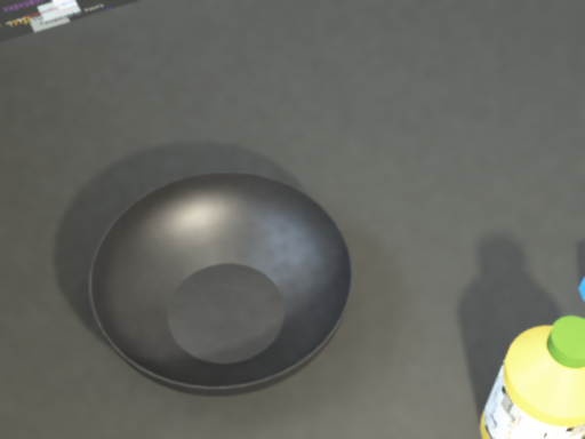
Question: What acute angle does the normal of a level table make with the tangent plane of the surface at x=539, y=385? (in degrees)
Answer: 37°.

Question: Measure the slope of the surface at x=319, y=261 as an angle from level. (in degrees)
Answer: 45°.

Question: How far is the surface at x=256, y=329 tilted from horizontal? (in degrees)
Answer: 0°.

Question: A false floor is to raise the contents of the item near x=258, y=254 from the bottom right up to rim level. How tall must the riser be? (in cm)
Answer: 5.8 centimeters.

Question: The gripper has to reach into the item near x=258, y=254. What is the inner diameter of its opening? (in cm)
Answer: 19.4 centimeters.

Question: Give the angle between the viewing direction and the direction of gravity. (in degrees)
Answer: 38°.

